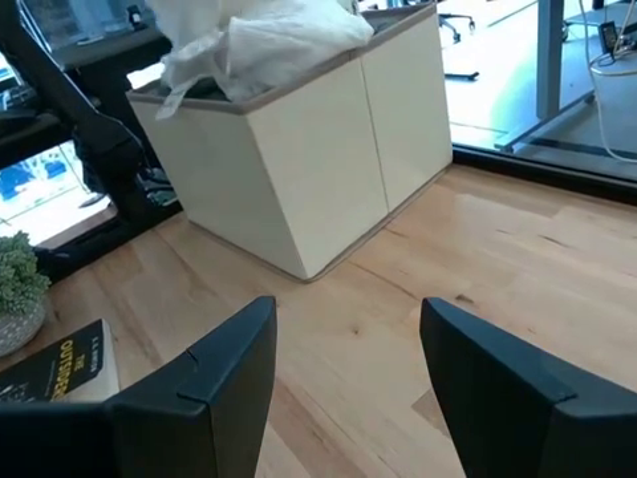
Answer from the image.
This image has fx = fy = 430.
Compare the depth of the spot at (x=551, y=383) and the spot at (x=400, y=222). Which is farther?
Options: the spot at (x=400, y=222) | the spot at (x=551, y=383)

the spot at (x=400, y=222)

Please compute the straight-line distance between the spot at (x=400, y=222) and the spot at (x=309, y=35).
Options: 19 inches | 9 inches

9 inches

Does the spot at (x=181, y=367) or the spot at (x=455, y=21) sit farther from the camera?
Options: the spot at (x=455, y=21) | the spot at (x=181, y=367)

the spot at (x=455, y=21)

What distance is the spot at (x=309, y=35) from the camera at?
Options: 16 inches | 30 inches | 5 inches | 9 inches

16 inches

